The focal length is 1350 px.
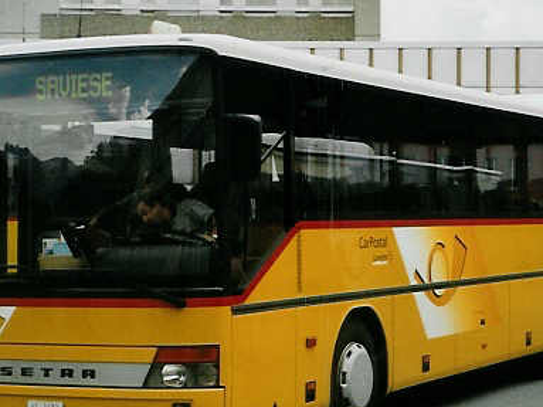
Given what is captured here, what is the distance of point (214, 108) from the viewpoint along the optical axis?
9232 mm

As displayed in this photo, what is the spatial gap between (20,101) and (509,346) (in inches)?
275

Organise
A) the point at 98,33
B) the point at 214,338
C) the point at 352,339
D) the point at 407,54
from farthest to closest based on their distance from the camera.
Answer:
the point at 98,33, the point at 407,54, the point at 352,339, the point at 214,338

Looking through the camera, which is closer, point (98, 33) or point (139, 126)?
point (139, 126)

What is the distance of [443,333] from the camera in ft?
42.2

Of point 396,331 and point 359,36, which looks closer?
point 396,331

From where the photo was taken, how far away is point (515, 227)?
1475 centimetres

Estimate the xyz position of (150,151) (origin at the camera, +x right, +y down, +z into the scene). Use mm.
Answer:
(-817, -356, 9137)

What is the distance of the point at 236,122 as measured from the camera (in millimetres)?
9132

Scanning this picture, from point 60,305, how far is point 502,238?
6.37 meters

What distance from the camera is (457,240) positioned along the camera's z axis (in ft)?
43.5

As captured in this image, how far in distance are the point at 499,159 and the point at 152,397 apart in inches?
253

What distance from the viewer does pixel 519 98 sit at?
1543 cm

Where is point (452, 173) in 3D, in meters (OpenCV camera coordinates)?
(1.78, -0.29, 13.23)

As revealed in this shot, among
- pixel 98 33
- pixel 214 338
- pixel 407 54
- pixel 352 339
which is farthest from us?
pixel 98 33

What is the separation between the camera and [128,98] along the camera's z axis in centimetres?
923

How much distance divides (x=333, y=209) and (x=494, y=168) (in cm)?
391

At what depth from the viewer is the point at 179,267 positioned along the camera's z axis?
9.18m

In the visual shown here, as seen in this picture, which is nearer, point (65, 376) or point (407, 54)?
point (65, 376)

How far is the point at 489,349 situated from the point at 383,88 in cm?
354

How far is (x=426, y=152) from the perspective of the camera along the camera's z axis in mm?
12631

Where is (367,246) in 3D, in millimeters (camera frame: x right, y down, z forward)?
(811, 357, 11344)

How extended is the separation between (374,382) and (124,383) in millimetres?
2996
